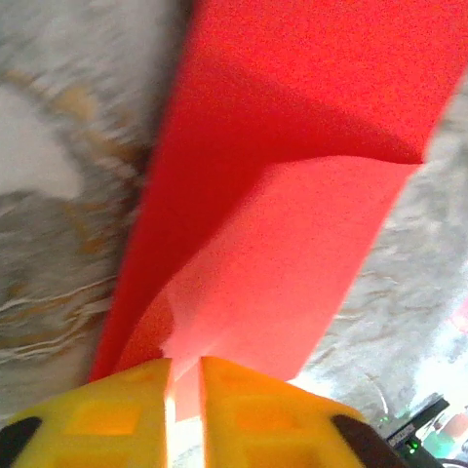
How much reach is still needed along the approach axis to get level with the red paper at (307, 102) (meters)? For the fingertips to be even with the red paper at (307, 102), the arm must advance 0.015 meters.
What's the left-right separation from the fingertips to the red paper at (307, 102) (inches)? The lateral offset of the red paper at (307, 102) from the gripper fingertips is 1.0 inches to the right.
